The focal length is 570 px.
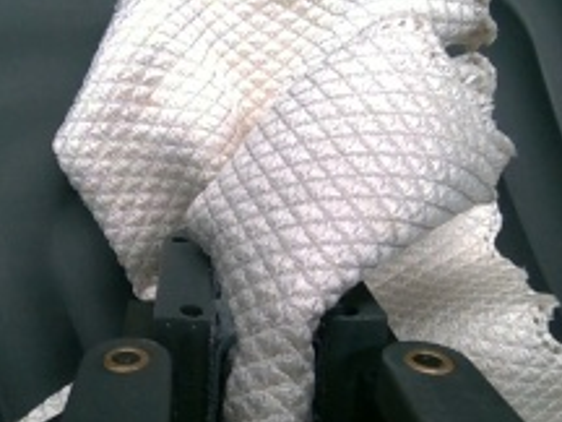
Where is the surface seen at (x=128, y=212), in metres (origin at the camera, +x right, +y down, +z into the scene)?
(-0.032, 0.000, 0.115)

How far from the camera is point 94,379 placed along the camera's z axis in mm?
63

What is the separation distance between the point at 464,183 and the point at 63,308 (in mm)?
122

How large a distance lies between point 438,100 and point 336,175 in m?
0.02

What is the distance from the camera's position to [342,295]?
85 millimetres

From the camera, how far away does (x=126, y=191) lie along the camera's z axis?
11.3cm

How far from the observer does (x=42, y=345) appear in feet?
0.53

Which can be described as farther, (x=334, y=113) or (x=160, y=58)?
(x=160, y=58)

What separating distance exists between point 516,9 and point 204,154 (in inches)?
7.59

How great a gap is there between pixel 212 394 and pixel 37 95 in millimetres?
128

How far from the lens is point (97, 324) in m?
0.17

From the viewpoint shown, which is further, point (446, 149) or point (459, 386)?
point (446, 149)

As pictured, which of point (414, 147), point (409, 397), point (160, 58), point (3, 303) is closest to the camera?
point (409, 397)

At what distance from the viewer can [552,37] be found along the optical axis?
0.836ft

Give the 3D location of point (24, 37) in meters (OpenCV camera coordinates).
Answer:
(-0.080, -0.054, 0.170)

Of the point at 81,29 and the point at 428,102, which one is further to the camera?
the point at 81,29

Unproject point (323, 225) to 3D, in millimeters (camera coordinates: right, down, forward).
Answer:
(6, 2, 84)

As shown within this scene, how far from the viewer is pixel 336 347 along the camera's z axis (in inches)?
3.09

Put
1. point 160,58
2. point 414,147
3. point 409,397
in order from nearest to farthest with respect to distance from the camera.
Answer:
point 409,397 → point 414,147 → point 160,58

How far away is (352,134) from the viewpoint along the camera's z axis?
0.09 m

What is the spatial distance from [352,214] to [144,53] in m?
0.05

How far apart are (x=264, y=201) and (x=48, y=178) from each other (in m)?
0.10

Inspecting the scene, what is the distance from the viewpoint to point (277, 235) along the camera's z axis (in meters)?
0.09
